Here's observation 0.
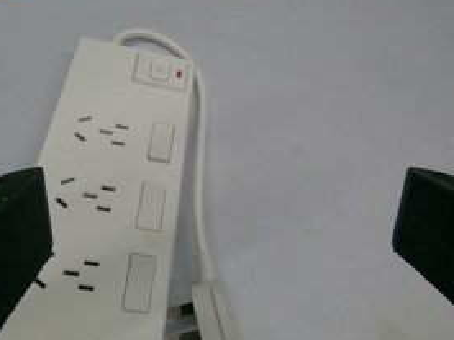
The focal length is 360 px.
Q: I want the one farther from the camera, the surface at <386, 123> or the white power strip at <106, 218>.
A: The more distant is the surface at <386, 123>.
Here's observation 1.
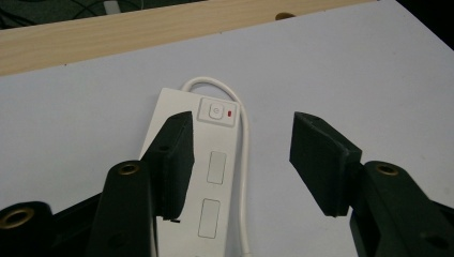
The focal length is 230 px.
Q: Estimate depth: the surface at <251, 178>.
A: 23.6 cm from the camera.
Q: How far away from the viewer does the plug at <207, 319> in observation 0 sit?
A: It's about 17.8 cm away.
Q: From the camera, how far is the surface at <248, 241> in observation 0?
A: I'd estimate 23.7 cm.
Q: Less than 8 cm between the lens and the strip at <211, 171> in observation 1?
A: no
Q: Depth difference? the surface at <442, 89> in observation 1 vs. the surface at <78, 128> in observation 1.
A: Around 12.8 cm, I think.
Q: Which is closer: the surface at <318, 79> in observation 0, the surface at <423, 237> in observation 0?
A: That's the surface at <423, 237> in observation 0.
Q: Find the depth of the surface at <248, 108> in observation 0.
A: Roughly 28.9 cm from the viewpoint.
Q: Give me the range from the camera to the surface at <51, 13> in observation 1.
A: I'd estimate 122.7 cm.
